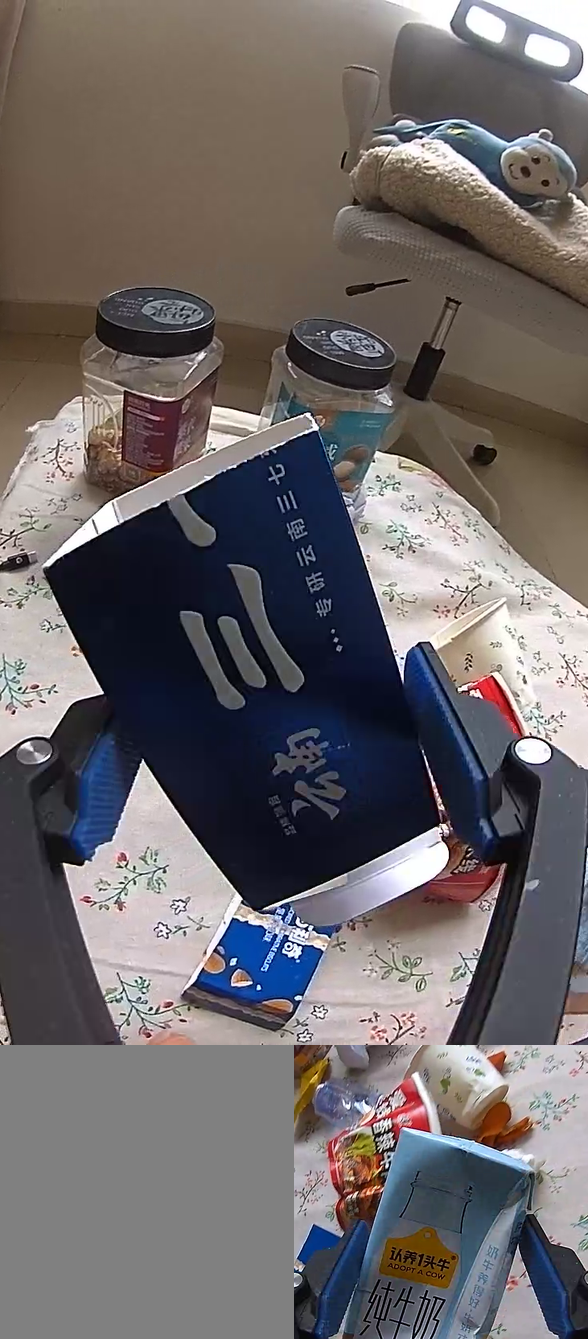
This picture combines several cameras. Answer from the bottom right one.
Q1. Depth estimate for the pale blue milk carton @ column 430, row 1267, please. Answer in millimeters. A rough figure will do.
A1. About 104 mm.

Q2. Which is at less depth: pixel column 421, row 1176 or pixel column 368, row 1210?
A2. Pixel column 421, row 1176.

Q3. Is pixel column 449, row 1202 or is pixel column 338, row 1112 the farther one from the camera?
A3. Pixel column 338, row 1112.

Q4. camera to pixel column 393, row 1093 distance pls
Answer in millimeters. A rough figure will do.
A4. About 225 mm.

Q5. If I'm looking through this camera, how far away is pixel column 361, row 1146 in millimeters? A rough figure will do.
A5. About 209 mm.

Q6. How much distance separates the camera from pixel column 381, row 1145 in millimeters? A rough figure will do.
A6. About 204 mm.

